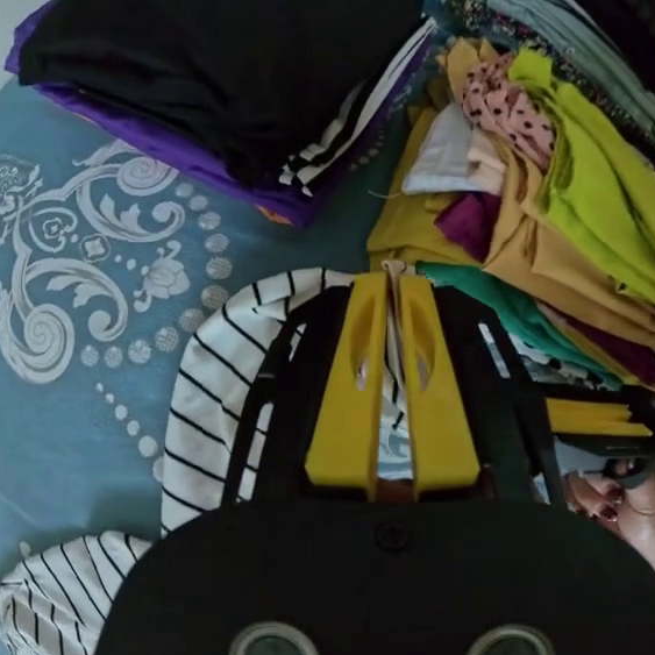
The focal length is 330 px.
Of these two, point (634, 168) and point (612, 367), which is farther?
point (612, 367)

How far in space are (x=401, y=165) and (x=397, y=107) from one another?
0.144 m

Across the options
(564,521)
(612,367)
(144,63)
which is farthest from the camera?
(612,367)

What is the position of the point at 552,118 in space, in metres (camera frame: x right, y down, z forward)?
(0.212, -0.203, 0.222)

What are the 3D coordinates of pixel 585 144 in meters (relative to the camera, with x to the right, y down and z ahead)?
(0.228, -0.163, 0.200)

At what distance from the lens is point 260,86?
0.228m

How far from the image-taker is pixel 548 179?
0.674ft

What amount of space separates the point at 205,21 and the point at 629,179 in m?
0.465

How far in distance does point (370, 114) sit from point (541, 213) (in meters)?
0.206

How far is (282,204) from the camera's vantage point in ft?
0.995

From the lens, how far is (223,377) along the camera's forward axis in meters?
0.297

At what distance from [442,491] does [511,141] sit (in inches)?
11.59

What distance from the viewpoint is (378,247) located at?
1.119 ft

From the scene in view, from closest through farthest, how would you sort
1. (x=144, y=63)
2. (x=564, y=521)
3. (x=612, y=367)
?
(x=564, y=521) < (x=144, y=63) < (x=612, y=367)

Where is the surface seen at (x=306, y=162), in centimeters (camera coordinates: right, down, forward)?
(-2.3, -14.8, 27.3)

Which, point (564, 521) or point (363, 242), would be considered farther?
point (363, 242)

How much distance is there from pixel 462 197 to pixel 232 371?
268mm

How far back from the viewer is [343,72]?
0.817ft

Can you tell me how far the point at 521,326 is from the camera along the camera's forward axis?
31.9 cm

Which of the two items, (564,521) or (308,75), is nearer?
(564,521)

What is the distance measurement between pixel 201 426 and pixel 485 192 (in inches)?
12.94

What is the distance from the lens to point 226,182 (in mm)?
296

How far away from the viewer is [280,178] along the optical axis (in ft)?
0.956
